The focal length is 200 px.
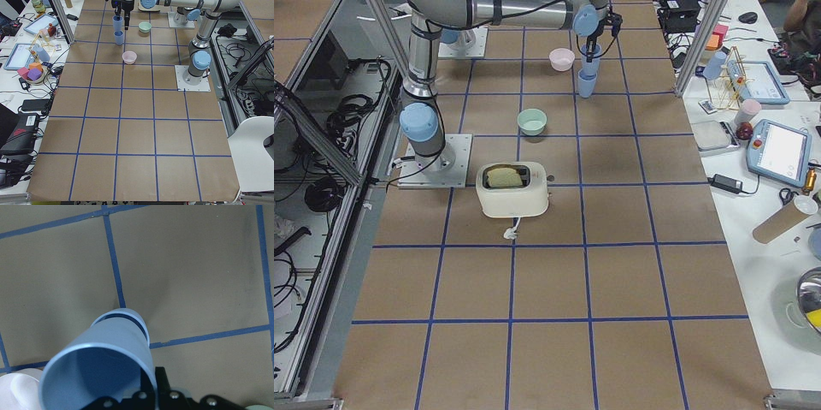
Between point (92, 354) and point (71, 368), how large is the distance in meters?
0.043

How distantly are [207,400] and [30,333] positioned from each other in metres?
0.349

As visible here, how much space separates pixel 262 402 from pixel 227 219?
0.325 m

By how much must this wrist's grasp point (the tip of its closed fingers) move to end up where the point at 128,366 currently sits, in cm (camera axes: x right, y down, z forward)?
(-2.3, 0.9, 6.4)

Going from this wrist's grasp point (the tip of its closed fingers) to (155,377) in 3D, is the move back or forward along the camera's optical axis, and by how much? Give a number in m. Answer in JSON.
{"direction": "back", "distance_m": 0.024}

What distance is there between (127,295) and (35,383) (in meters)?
0.240

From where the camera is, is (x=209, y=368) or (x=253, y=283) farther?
(x=209, y=368)

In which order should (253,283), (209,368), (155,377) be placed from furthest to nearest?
(209,368), (253,283), (155,377)

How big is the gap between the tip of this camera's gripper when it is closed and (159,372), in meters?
0.018

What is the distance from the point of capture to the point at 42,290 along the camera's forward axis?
1.154 ft

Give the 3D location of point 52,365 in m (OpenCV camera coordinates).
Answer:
(-0.060, 0.041, 0.139)

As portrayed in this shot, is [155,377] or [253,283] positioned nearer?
[155,377]

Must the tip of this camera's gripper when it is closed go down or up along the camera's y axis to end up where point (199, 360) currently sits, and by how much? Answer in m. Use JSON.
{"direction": "down", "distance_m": 0.036}

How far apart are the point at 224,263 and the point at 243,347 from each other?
5.83 inches

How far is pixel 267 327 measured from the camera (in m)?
0.337

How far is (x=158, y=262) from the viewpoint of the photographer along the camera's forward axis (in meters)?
0.333

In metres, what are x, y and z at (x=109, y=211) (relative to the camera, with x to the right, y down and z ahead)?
(-0.047, -0.158, 0.327)

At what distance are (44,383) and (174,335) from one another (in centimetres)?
24.6

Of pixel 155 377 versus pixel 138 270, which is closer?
pixel 155 377

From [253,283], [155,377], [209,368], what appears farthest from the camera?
[209,368]

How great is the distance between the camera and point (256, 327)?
338mm

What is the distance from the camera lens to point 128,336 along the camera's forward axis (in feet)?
0.512

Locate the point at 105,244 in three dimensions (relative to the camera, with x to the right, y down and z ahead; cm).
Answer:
(-5.5, -10.5, 33.5)

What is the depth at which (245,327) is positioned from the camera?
13.35 inches

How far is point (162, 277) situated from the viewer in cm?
33.6

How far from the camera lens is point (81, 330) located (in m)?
0.357

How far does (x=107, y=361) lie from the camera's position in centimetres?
23.3
